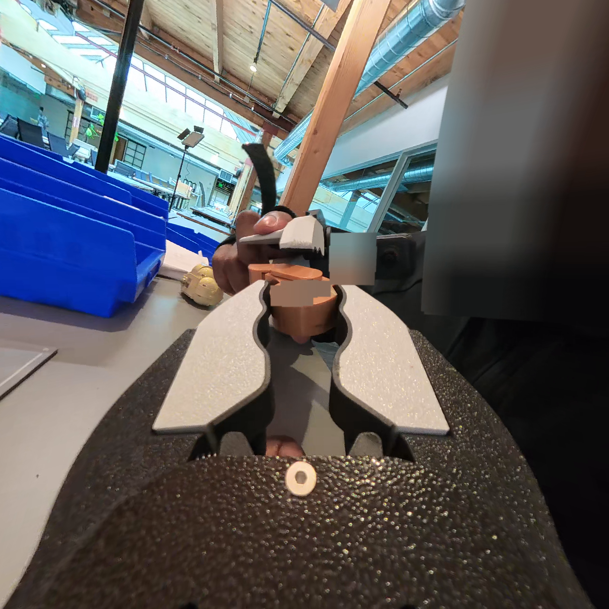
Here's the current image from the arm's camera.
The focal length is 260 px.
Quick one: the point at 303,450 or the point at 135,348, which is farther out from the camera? point at 135,348
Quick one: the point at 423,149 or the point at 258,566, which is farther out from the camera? point at 423,149
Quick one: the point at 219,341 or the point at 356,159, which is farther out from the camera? point at 356,159
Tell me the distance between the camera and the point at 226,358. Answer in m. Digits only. 0.080
